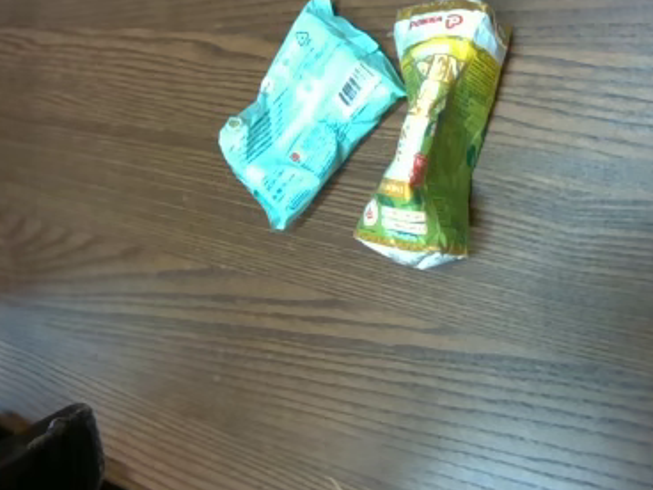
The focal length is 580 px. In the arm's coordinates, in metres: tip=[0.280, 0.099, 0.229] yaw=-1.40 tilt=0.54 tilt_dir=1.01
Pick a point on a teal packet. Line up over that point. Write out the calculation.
Teal packet: at (332, 87)
Going straight down, the gripper lands at: (557, 260)
Gap right in the image ≈ -0.126 m
Gap up in the image ≈ 0.097 m
Image right, in the arm's axes = (cos(yaw), sin(yaw)) = (cos(-1.40), sin(-1.40)) = (0.170, -0.985)
Image up, in the arm's axes = (-sin(yaw), cos(yaw)) = (0.985, 0.170)
Move = gap right × image right + gap up × image up = -0.126 × (0.170, -0.985) + 0.097 × (0.985, 0.170) = (0.074, 0.141) m
Target = tip + move = (0.280, 0.099) + (0.074, 0.141) = (0.354, 0.240) m
Length of the move = √(0.074² + 0.141²) = 0.159 m
Already lined up (within 0.02 m)? 0.159 ≥ 0.02, so no
